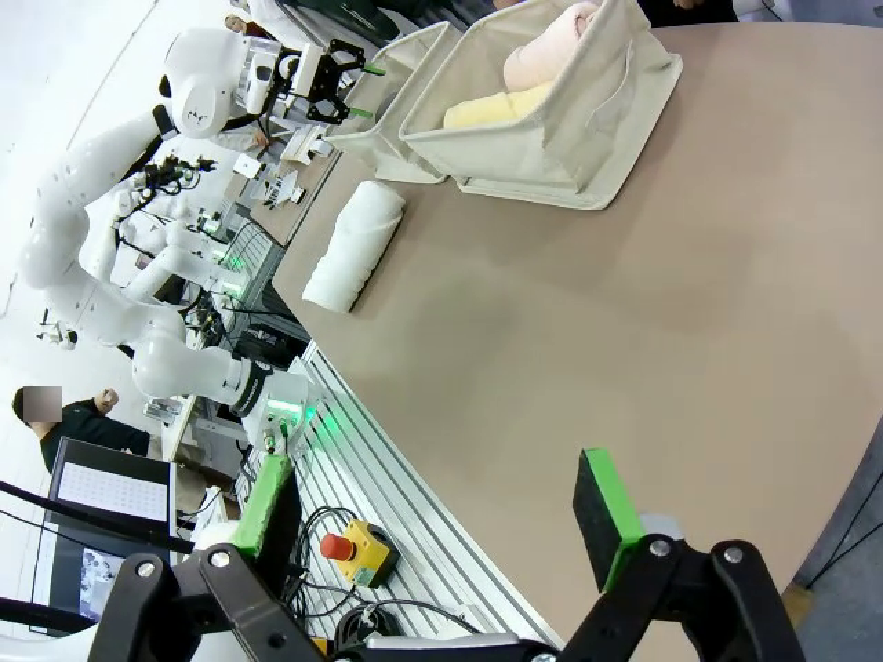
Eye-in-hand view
Input: Hey, can you tell me whether the pink towel at [534, 62] is closer to the camera or farther from it than the white towel at [366, 224]?
Output: closer
Input: Across the image, toward the white towel at [366, 224], which way does the pink towel at [534, 62] need to go? Left or right?
Output: left
Input: Using the pink towel at [534, 62] as the origin, is the white towel at [366, 224] up or down along the image's vertical axis?
Output: down
Input: Image-space vertical direction needed to move the pale yellow towel at [501, 106] onto the white towel at [366, 224]: up or down?
Output: down
Input: Which side of the image would the pale yellow towel at [501, 106] move toward on its way to the white towel at [366, 224], the left or the right?
Output: left
